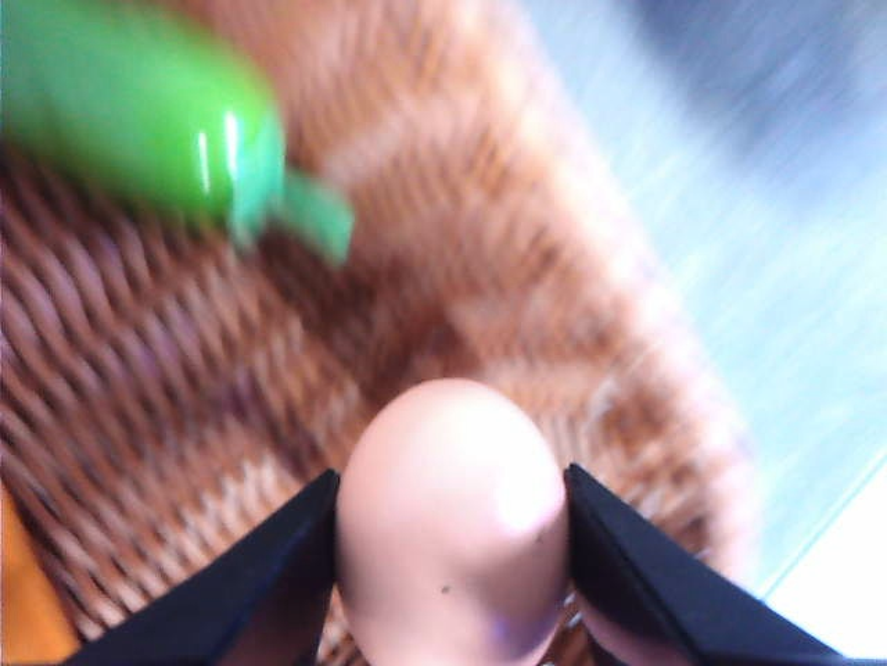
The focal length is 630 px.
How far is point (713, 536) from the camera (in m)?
0.142
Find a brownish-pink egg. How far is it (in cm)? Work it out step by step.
Pixel: (451, 514)
Endpoints: (337, 523), (566, 523)
Size in the image = 566 - 337 = 229 px
Real size: about 3.8 cm
Distance = focal length * real size / size in the image = 630 * 3.8 / 229 = 10.5 cm
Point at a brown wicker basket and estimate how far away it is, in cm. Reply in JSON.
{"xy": [186, 375], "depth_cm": 14.9}
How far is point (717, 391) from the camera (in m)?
0.221
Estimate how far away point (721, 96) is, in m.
0.215
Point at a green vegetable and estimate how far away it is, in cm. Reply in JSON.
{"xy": [128, 97], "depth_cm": 11.2}
